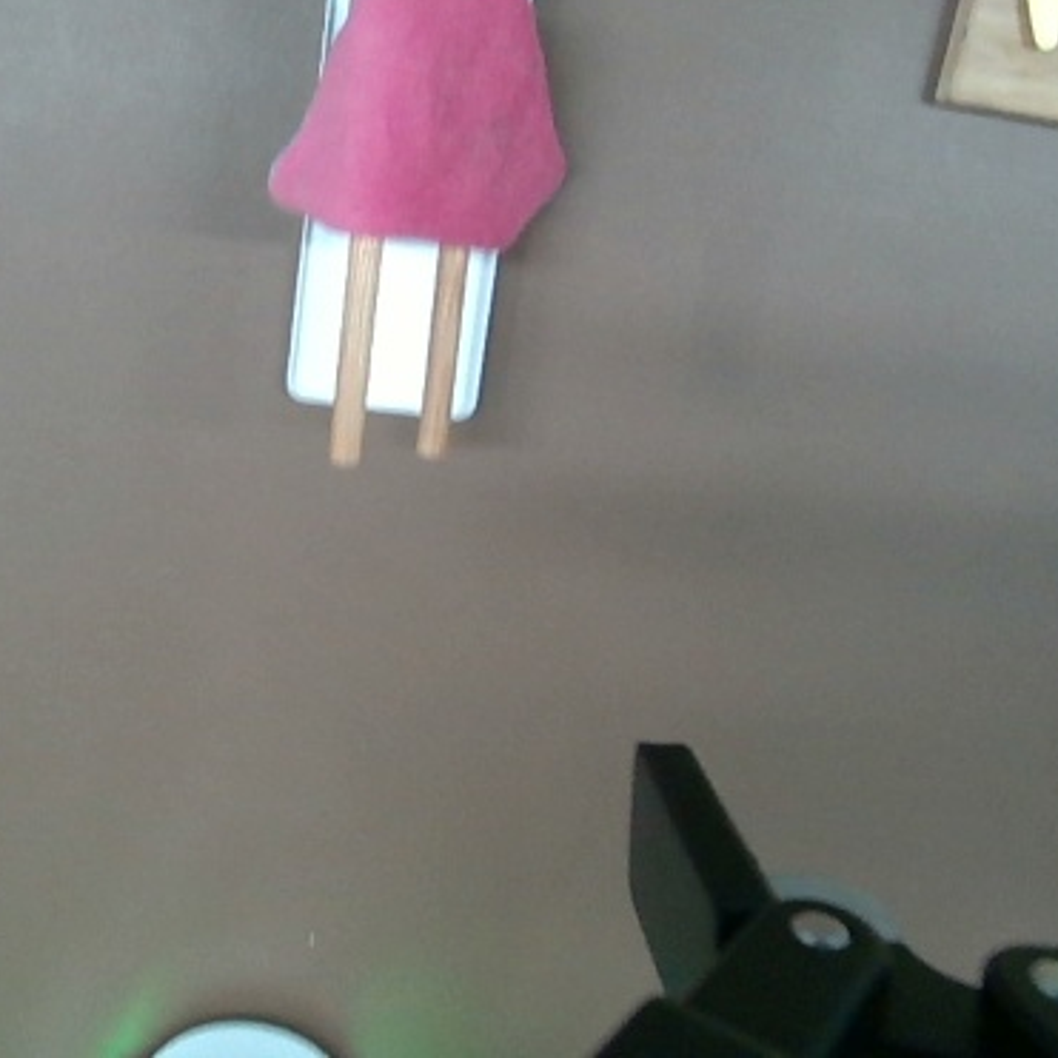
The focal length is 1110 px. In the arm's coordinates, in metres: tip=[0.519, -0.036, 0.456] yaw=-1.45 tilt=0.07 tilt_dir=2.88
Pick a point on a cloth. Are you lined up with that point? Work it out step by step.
Cloth: pixel (423, 138)
Going straight down, the gripper lands at: (383, 372)
Error right in the image ≈ 0.021 m
Error up in the image ≈ 0.117 m
Image right, in the arm's axes = (cos(yaw), sin(yaw)) = (cos(-1.45), sin(-1.45)) = (0.121, -0.993)
Image up, in the arm's axes = (-sin(yaw), cos(yaw)) = (0.993, 0.121)
Move = error right · image right + error up · image up = 0.021 · (0.121, -0.993) + 0.117 · (0.993, 0.121) = (0.119, -0.007) m
New position = tip + move = (0.519, -0.036) + (0.119, -0.007) = (0.638, -0.043) m
Distance to move = √(0.119² + (-0.007)²) = 0.119 m
Lined up (within 0.02 m)? 0.119 ≥ 0.02, so no
